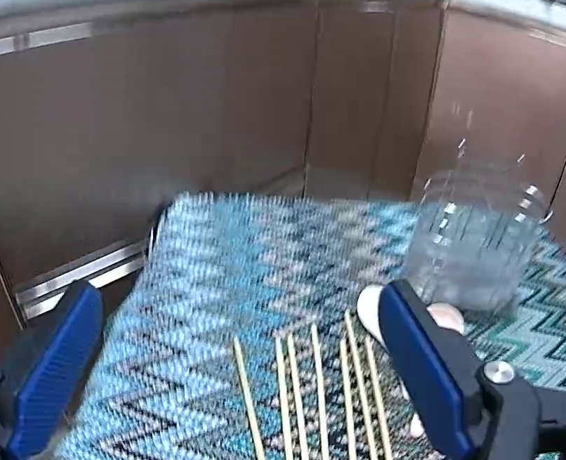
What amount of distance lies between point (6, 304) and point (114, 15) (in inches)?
14.90

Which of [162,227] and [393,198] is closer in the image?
[162,227]

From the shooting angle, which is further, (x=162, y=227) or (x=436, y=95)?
(x=436, y=95)

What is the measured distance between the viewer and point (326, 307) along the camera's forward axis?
1.530 feet

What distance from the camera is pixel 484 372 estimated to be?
3.32 inches

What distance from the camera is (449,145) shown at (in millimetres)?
1214

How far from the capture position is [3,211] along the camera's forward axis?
0.41 m

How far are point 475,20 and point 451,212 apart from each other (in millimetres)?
860

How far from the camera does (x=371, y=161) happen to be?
3.451 ft

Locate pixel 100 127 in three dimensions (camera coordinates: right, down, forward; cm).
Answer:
(-21.2, -11.6, 45.9)

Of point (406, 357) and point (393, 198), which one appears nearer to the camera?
point (406, 357)

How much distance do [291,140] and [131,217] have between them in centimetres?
32.7

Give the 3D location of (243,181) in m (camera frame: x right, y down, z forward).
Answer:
(-0.066, -0.080, 0.709)

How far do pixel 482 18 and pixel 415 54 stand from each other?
24.1cm

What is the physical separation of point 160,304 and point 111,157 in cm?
19.2

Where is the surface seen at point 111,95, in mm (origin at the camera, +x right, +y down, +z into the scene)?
(-197, -151, 450)

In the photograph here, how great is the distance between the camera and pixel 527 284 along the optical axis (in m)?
0.50

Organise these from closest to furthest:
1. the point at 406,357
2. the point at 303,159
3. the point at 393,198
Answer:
the point at 406,357
the point at 303,159
the point at 393,198

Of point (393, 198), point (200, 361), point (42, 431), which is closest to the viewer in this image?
point (42, 431)

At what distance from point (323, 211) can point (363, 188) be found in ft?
1.62

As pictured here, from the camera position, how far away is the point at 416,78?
3.472 ft

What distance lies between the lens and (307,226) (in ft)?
1.91

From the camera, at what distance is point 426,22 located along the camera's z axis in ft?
3.21
